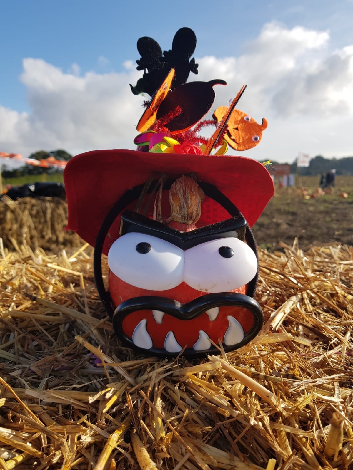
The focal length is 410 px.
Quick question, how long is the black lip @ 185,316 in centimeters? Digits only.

16.1

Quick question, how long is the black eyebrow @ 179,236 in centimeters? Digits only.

13.5

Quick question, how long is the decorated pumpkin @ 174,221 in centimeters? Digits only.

36.2

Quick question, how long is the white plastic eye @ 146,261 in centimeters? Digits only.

7.9

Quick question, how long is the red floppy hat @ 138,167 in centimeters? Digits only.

25.3

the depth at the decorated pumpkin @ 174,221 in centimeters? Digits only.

48.6

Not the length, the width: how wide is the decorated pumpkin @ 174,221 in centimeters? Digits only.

21.8

